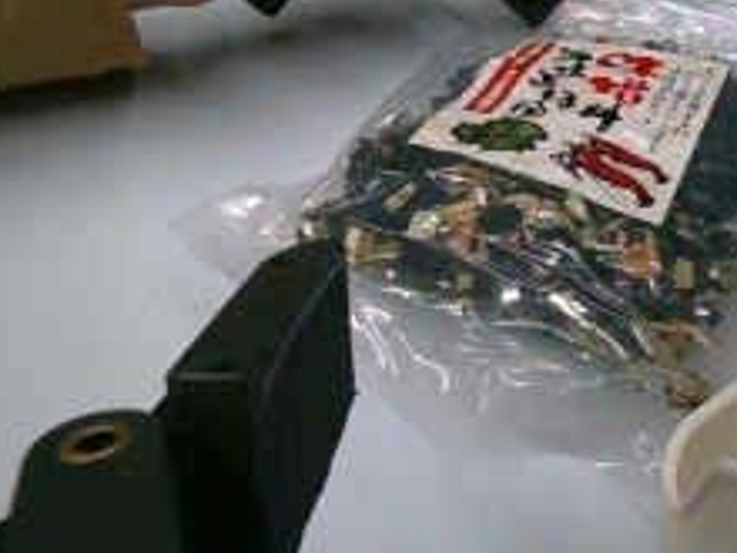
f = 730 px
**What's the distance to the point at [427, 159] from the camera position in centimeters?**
26.9 cm

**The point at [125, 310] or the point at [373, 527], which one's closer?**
The point at [373, 527]

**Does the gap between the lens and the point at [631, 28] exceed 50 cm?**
No

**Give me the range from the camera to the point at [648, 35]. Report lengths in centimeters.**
34.0 cm

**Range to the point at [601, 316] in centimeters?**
22.3 cm

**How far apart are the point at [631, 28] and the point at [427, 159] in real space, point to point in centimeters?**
16.0 cm

